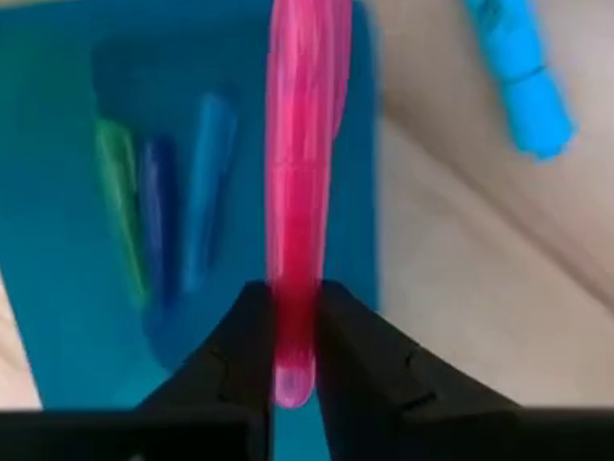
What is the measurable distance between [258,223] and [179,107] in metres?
0.058

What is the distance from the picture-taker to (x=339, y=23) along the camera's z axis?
96 millimetres

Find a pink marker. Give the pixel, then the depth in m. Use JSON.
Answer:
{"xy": [303, 134], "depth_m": 0.092}

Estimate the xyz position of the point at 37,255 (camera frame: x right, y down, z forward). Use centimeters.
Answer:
(-9.7, 0.9, 17.9)

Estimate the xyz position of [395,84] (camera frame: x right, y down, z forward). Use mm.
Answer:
(31, -52, 190)

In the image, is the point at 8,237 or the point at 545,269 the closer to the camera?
the point at 8,237

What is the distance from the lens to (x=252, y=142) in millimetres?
206

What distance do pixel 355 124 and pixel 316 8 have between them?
4.13 inches

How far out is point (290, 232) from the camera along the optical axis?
94 millimetres

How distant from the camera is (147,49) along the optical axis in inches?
7.73

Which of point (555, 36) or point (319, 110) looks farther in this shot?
point (555, 36)

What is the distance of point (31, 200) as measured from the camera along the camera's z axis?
17.6 centimetres

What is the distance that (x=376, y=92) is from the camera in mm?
191

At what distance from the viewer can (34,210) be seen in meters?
0.177

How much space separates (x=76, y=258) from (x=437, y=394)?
0.171 metres

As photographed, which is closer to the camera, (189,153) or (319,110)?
(319,110)

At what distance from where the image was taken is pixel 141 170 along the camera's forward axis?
211 millimetres

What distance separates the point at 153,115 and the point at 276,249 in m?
0.134
